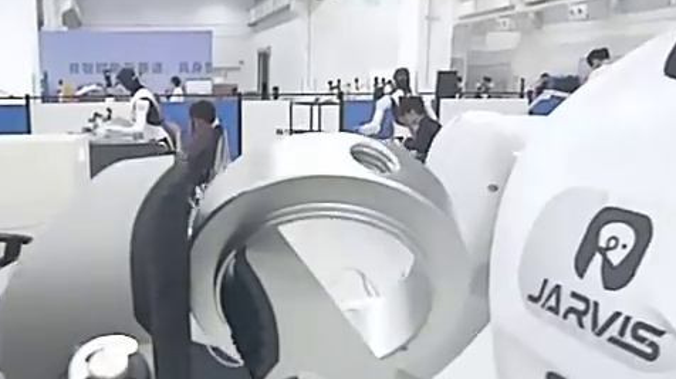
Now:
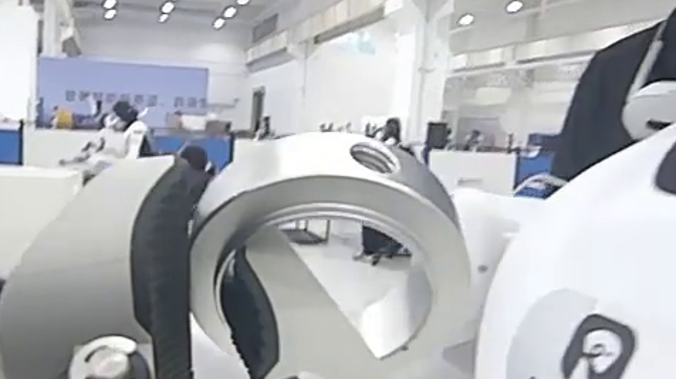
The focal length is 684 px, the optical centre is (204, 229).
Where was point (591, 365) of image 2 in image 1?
[606, 258]
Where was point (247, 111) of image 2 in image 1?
[253, 72]
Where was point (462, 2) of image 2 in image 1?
out of view
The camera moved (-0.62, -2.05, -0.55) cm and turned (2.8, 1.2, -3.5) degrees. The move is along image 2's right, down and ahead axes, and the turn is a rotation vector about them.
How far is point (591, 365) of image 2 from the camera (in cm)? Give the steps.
In image 1: (606, 258)
Lens distortion: too large to triangulate
Depth by eye ≈ 26.7 cm
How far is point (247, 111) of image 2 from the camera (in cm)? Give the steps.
In image 1: (253, 72)
Lens distortion: small
Without the rotation = (253, 72) rotated by (-2.8, -1.2, 3.5) degrees = (247, 110)
Disparity in y = 110 - 111 = -1 px, too small to triangulate
Depth by eye ≈ 768.1 cm
